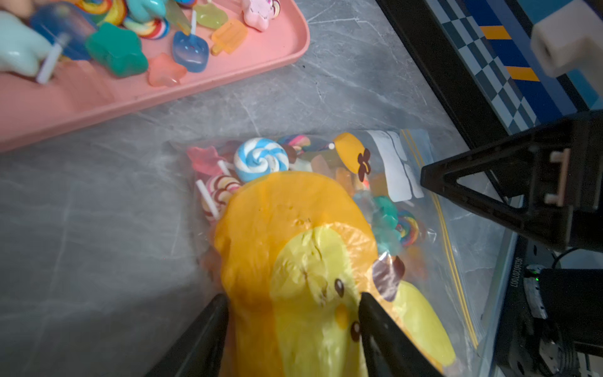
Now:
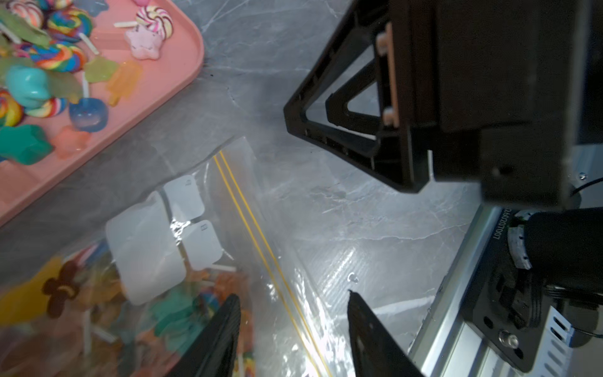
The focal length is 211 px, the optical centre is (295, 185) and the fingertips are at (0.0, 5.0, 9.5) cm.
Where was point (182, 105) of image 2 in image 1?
[276, 81]
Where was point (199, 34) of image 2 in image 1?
[306, 25]
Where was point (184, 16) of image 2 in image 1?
[294, 5]
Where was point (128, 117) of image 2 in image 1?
[229, 71]
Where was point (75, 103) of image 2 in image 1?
[185, 35]
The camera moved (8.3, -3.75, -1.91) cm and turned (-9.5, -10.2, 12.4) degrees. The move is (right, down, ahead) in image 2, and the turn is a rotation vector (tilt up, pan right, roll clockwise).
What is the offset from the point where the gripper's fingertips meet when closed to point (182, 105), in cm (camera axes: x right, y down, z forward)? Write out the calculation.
Match in image 1: (276, 81)
Lens distortion: small
Corrected for the turn = (276, 81) rotated by (9.5, 10.2, -12.4) degrees = (285, 38)
Parallax in x = 285 − 182 = 103 px
Pixels from centre = 285 − 295 = -10 px
Depth = (focal length × move right − pixels from centre × move ahead) ÷ parallax = (211 × 8.3 − (-10) × (-1.91)) ÷ 103 = (1751.3 − 19.1) ÷ 103 = 1732.2 ÷ 103 = 16.8 cm
Right of the camera ≈ -9.0 cm
Down from the camera ≈ -6.0 cm
From the fingertips = (right, down, depth) − fingertips = (-9.0, -6.0, 16.8) − (0.0, 5.0, 9.5) = (-9.0, -11.0, 7.3) cm
Between the fingers? no
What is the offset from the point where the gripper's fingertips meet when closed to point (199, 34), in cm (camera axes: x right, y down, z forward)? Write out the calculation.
Match in image 1: (306, 25)
Lens distortion: small
Corrected for the turn = (306, 25) rotated by (9.5, 10.2, -12.4) degrees = (304, -44)
Parallax in x = 304 − 199 = 105 px
Pixels from centre = 304 − 295 = 9 px
Depth = (focal length × move right − pixels from centre × move ahead) ÷ parallax = (211 × 8.3 − 9 × (-1.91)) ÷ 105 = (1751.3 − (-17.19)) ÷ 105 = 1768.49 ÷ 105 = 16.8 cm
Right of the camera ≈ -7.7 cm
Down from the camera ≈ -11.2 cm
From the fingertips = (right, down, depth) − fingertips = (-7.7, -11.2, 16.8) − (0.0, 5.0, 9.5) = (-7.7, -16.2, 7.3) cm
Between the fingers? no
